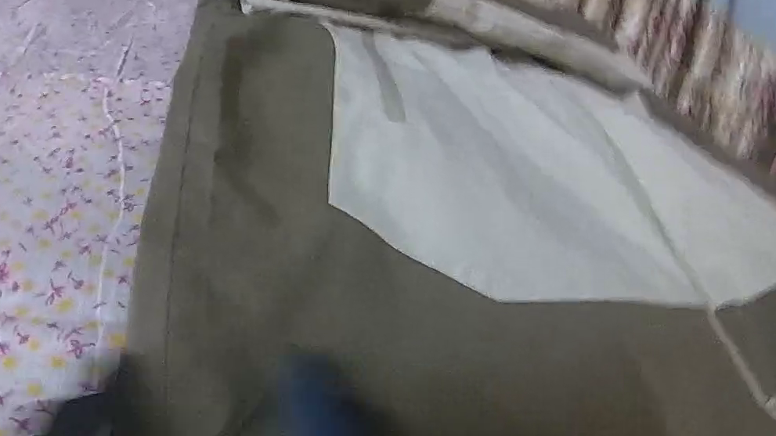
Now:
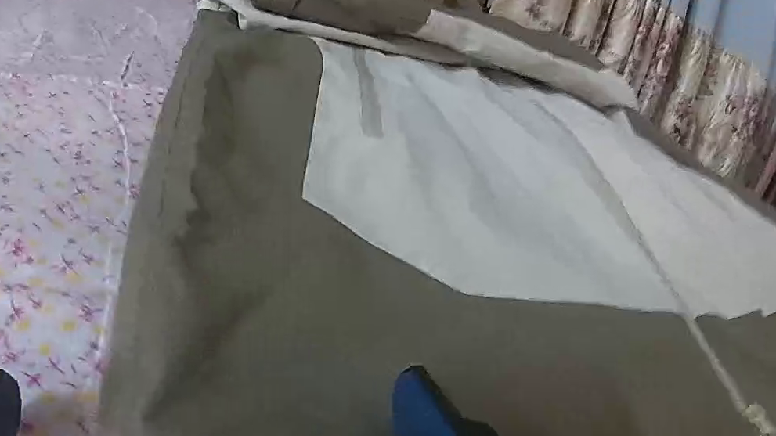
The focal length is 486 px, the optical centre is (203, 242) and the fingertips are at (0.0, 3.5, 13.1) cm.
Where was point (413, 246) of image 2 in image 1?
[442, 248]
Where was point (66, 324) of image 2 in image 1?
[54, 361]
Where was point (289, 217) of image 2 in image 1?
[311, 221]
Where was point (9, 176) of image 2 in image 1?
out of view
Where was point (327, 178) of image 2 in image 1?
[352, 174]
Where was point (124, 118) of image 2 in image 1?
[120, 118]
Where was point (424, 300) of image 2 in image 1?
[455, 309]
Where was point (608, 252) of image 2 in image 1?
[629, 242]
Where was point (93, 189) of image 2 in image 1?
[85, 202]
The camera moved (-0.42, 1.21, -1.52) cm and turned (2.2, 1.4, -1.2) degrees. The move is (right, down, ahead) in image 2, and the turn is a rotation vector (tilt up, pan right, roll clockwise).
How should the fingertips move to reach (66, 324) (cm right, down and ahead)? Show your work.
Match in image 1: (54, 361)
Lens distortion: small
With the camera's turn undone = (54, 361) rotated by (-2.2, -1.4, 1.2) degrees = (37, 379)
Parallax in y = 379 − 324 = 55 px
Pixels from centre = 379 − 242 = 137 px
Depth = (focal length × move down − pixels from centre × move ahead) / parallax = (486 × 1.21 − 137 × (-1.52)) / 55 = (588.06 − (-208.24)) / 55 = 796.3 / 55 = 14.5 cm
Right of the camera ≈ -4.3 cm
Down from the camera ≈ 2.5 cm
From the fingertips = (right, down, depth) − fingertips = (-4.3, 2.5, 14.5) − (0.0, 3.5, 13.1) = (-4.3, -1.0, 1.4) cm
Would the fingertips close on that exact spot? no
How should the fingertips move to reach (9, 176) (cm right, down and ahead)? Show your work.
Match in image 1: out of view, so can't triangulate
Depth by eye ≈ 19.4 cm
Right of the camera ≈ -8.3 cm
Down from the camera ≈ -2.8 cm
From the fingertips = (right, down, depth) − fingertips = (-8.3, -2.8, 19.4) − (0.0, 3.5, 13.1) = (-8.3, -6.3, 6.3) cm
Would the fingertips close on that exact spot? no
